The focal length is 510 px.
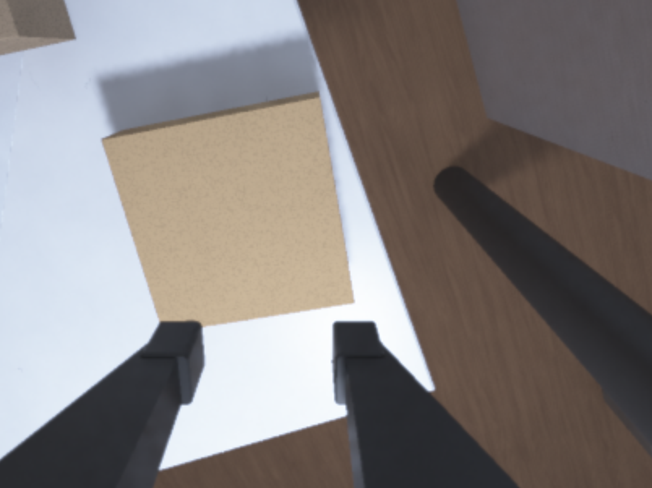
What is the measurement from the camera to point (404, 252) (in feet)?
4.277

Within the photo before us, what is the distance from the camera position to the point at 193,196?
0.306m

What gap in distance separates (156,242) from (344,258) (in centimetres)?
12.0

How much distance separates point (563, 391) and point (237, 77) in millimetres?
1448

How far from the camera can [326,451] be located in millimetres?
1528

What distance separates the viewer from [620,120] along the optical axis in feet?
2.113

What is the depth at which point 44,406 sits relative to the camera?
1.334 ft

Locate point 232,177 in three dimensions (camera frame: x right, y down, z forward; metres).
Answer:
(-0.057, -0.040, 0.303)

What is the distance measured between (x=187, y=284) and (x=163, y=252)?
27mm

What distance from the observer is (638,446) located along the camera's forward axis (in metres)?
1.540

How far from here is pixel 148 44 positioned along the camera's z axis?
31.0 centimetres

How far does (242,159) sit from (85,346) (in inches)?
8.27

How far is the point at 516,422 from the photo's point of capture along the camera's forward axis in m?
1.502

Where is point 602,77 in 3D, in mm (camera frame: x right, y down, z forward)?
(341, -208, 646)
